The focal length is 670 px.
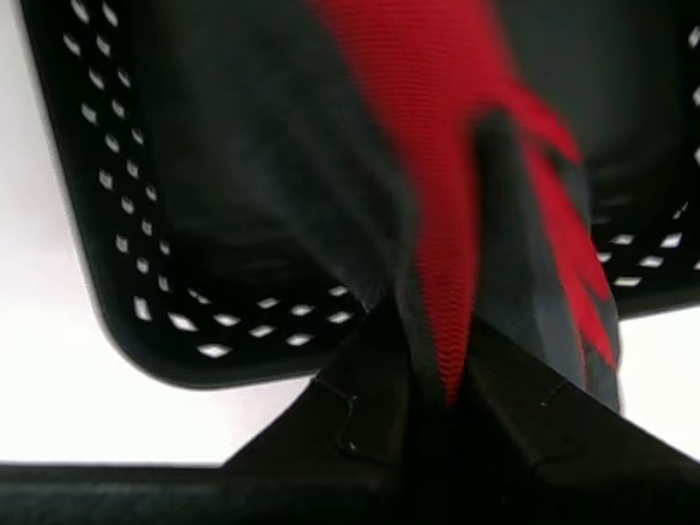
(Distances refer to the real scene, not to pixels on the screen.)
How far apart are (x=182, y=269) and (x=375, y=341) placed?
152 millimetres

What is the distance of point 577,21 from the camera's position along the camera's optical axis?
20.6 cm

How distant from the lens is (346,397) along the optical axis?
0.232 feet

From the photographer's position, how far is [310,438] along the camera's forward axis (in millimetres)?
62

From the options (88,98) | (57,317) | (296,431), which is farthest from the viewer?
(57,317)

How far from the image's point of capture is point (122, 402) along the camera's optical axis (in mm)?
249

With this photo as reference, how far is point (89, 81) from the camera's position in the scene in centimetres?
18.8

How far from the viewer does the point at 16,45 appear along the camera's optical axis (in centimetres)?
21.0

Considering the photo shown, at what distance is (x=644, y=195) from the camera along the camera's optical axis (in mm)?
223

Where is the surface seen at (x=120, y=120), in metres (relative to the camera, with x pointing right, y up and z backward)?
(-0.070, 0.044, -0.202)

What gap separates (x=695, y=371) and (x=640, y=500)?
0.775ft

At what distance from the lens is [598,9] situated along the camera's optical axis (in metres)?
0.20

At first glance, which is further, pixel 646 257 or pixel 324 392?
pixel 646 257

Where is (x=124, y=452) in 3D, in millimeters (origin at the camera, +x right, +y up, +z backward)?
(-84, -71, -255)

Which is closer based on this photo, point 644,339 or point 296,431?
point 296,431

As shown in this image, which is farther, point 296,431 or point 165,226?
point 165,226

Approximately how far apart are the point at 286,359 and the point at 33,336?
0.11 m

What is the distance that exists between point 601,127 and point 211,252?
0.446ft

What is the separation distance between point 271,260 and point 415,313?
13.7 cm

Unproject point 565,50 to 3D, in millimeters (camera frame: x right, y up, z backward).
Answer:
(69, 68, -209)

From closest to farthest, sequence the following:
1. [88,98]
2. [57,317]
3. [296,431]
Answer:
[296,431], [88,98], [57,317]

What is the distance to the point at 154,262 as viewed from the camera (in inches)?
8.37

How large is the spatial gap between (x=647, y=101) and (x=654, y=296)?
0.07 meters
